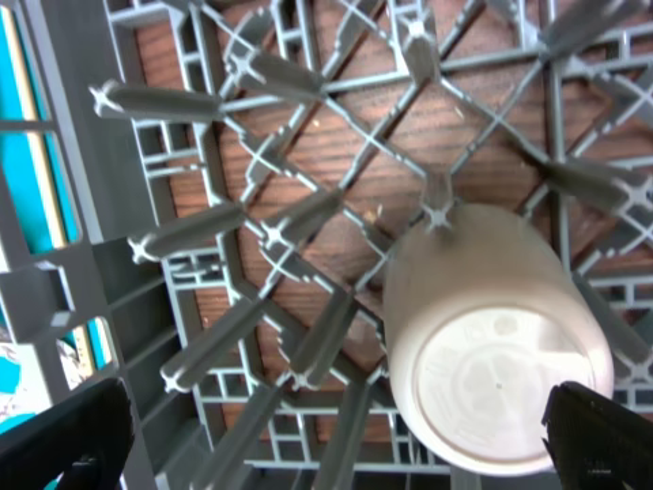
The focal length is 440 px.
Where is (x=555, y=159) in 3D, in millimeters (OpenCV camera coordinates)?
(99, -37, 187)

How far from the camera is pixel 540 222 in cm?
20.2

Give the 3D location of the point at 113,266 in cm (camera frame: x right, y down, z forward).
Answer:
(-10.3, 1.0, 21.6)

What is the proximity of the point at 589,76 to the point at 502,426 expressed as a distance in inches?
5.85

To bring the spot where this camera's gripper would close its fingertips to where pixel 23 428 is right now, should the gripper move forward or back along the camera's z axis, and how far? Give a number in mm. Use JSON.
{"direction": "back", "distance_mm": 25}

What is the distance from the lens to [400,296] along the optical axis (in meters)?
0.137

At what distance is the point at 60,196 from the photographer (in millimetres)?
270

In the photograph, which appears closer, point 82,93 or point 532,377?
point 532,377

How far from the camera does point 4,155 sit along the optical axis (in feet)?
0.893

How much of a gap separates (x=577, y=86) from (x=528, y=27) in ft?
0.109

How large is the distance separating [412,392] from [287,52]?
0.530 ft

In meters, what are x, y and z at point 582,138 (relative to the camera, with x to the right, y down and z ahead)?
(0.109, -0.045, 0.183)

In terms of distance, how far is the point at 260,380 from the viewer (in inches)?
9.90

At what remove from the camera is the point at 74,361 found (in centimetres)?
29.2

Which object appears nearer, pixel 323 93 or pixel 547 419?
pixel 547 419

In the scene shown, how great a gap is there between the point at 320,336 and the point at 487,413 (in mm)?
75

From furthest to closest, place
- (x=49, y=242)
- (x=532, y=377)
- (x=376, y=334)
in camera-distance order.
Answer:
1. (x=49, y=242)
2. (x=376, y=334)
3. (x=532, y=377)

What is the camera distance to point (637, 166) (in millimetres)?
182

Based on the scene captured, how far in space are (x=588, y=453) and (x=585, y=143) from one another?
0.473 ft

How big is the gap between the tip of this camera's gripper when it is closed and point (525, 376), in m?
0.048

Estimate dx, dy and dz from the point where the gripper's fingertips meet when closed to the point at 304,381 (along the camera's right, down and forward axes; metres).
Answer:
(-0.010, 0.012, 0.055)

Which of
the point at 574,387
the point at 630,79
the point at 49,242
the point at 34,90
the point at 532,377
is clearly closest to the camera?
the point at 574,387

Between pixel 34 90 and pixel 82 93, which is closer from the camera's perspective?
pixel 82 93

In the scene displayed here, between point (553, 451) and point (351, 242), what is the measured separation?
0.150m

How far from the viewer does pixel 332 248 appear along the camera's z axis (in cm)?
23.5

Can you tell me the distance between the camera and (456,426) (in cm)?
11.4

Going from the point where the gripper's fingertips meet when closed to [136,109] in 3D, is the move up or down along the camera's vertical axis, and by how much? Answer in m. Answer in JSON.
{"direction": "up", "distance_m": 0.082}
